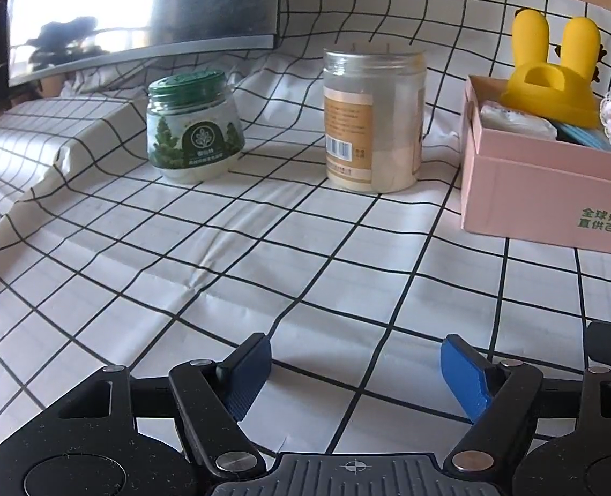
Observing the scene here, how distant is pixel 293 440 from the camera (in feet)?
0.45

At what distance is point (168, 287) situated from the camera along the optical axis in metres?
0.21

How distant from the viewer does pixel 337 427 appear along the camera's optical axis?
0.14 m

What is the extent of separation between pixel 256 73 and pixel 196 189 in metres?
0.21

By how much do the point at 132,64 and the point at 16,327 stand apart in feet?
1.51

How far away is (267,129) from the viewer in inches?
15.80

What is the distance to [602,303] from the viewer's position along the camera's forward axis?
173 mm

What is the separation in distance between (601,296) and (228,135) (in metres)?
0.29

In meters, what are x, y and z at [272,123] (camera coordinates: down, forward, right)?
(-0.131, 0.414, -0.037)

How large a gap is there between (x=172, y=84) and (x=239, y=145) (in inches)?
3.02

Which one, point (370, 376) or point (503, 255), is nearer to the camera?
point (370, 376)

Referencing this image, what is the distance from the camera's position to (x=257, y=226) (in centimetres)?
25.4

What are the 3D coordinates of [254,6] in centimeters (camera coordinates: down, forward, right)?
(-25.4, 37.1, -6.0)

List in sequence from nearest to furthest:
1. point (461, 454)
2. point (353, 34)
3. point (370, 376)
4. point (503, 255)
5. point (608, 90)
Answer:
point (461, 454), point (370, 376), point (503, 255), point (608, 90), point (353, 34)

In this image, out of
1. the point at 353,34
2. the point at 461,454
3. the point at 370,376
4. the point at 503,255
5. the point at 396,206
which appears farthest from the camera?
the point at 353,34

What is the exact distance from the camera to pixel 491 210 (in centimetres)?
21.9

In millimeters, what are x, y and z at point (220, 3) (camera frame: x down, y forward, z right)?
(-272, 386, -102)

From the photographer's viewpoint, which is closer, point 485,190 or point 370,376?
point 370,376

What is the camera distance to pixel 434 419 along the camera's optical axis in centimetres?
13.8

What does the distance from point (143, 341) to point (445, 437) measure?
0.14m

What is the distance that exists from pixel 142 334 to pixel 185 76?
21.6 cm

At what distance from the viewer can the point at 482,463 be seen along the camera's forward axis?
56 mm

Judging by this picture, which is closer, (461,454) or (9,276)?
(461,454)
